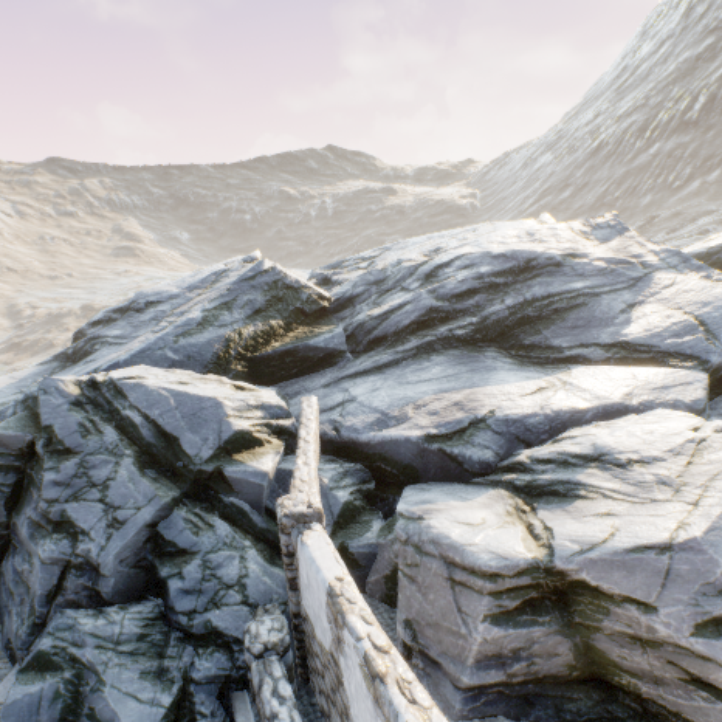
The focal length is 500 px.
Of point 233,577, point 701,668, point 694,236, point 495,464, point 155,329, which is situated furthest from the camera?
point 694,236

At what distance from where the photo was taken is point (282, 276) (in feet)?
58.7

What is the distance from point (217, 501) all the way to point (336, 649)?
15.8ft

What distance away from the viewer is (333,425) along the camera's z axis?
13175 mm

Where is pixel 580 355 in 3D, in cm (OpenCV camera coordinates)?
(642, -16, 1460)

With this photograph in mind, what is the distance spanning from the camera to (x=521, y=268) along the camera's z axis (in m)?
17.5

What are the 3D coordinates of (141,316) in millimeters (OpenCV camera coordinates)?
(-8068, -1626, 18107)

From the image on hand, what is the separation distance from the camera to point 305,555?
7299mm

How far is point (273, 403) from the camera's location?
12224 mm

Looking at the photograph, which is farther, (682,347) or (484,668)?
(682,347)

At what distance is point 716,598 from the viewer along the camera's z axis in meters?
6.63

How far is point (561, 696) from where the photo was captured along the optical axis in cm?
782

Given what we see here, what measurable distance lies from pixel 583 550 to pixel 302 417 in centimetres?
708

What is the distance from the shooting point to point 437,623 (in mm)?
8370

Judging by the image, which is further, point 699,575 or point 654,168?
point 654,168

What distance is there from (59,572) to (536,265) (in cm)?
1619

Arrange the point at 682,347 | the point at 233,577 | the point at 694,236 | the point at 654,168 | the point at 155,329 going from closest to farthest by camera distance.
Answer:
the point at 233,577
the point at 682,347
the point at 155,329
the point at 694,236
the point at 654,168

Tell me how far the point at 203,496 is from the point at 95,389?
3.70 metres

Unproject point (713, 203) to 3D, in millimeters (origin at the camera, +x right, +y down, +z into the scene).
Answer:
(46299, -20695, 65214)

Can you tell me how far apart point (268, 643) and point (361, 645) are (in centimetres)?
309

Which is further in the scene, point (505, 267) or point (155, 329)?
point (505, 267)

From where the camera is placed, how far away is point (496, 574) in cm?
770

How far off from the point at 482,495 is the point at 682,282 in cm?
1121
